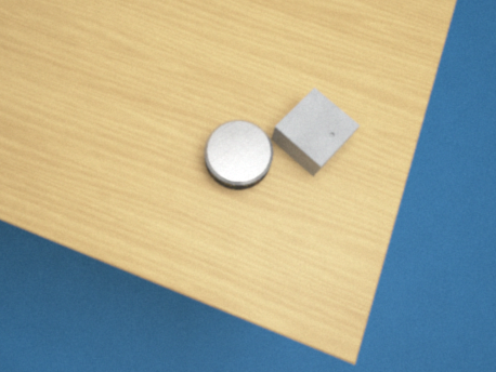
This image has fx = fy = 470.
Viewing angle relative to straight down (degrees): 15
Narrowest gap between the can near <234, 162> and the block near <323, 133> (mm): 9
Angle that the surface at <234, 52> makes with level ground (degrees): 0
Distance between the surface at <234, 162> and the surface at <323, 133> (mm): 113
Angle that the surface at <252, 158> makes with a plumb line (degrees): 90
